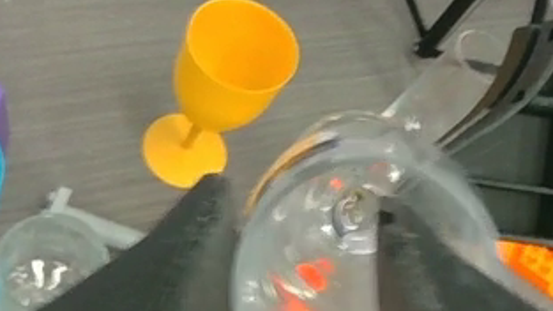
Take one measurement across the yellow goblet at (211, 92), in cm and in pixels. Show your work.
Real size ≈ 7.0 cm
Edge pixels: (173, 77), (262, 112)
Size in the image = √((262 − 173)² + (112 − 77)²) = 96 px
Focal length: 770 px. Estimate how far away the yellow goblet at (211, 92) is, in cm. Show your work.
Depth = focal length × real size / size in the image = 770 × 7.0 / 96 = 56.1 cm
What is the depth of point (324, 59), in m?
0.805
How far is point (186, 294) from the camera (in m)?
0.096
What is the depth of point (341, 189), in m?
0.175
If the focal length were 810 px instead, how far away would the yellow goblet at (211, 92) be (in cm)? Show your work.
Depth = focal length × real size / size in the image = 810 × 7.0 / 96 = 59.1 cm
